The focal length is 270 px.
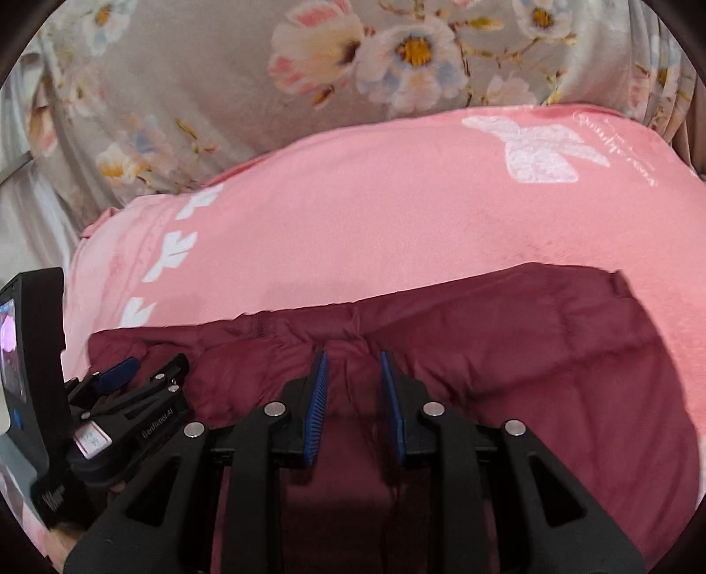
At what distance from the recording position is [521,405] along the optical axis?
87mm

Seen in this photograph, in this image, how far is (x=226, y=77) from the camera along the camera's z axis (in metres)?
0.332

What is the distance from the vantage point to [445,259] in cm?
21.0

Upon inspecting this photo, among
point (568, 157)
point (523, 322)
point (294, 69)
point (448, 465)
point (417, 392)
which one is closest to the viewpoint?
point (448, 465)

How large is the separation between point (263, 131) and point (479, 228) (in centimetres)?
44.7

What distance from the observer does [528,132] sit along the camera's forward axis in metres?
0.337

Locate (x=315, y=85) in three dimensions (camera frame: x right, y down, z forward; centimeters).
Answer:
(-6.5, -35.3, 38.0)

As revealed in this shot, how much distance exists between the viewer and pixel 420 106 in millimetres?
435

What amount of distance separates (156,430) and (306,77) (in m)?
0.509

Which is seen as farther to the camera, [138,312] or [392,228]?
[138,312]

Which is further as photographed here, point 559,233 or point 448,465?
point 559,233

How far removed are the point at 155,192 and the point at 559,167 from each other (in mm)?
823

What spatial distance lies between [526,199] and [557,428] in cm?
23.5

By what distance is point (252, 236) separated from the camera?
0.331 meters

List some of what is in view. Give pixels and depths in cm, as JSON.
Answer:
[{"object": "pink blanket", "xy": [353, 221], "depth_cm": 28.6}]

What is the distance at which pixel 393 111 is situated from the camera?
44.5cm

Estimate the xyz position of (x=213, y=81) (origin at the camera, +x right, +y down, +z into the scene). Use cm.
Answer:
(-24.8, -36.5, 33.3)

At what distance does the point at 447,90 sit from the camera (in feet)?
1.314
